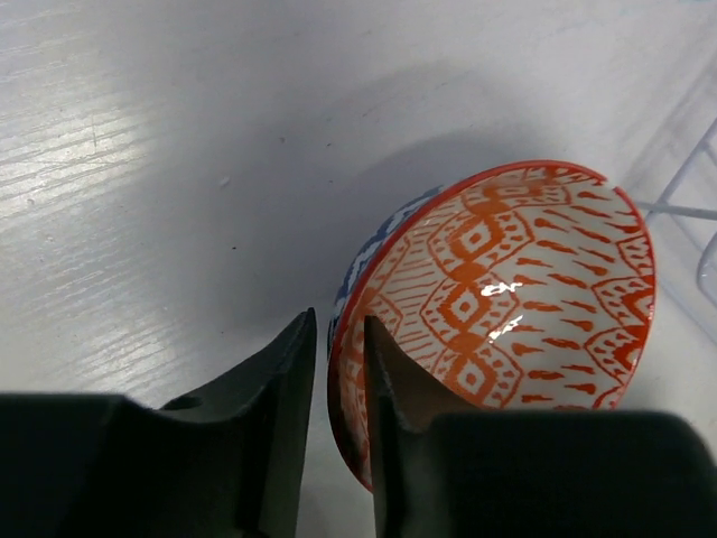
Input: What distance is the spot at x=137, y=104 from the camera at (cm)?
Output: Its depth is about 12.4 cm.
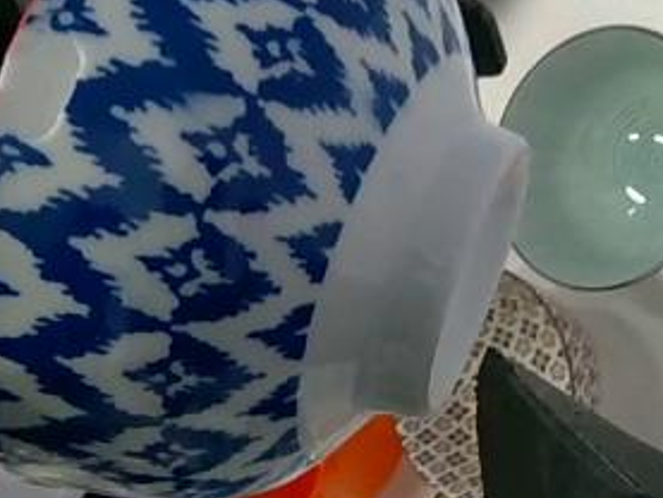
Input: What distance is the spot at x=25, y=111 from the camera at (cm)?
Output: Its depth is about 10.9 cm.
